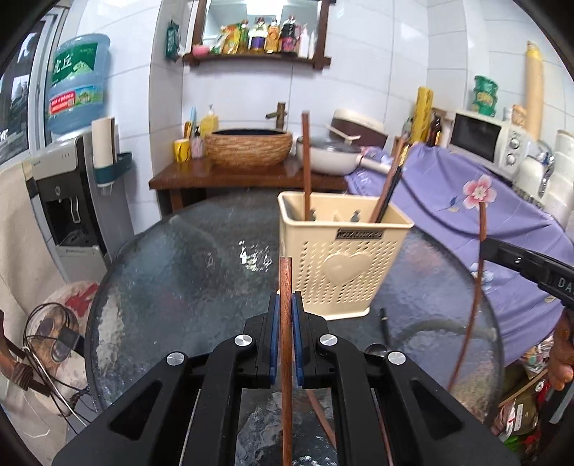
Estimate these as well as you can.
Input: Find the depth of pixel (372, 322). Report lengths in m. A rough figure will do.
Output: around 0.29 m
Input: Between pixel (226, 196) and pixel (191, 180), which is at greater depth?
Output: pixel (191, 180)
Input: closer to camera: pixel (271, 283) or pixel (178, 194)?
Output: pixel (271, 283)
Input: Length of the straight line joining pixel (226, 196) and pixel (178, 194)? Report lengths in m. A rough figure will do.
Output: around 0.32 m
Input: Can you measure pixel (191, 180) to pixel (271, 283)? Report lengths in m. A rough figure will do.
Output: around 0.61 m
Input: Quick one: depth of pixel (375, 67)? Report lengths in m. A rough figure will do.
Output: around 0.93 m
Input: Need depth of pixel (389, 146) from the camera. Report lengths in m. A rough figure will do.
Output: around 1.23 m
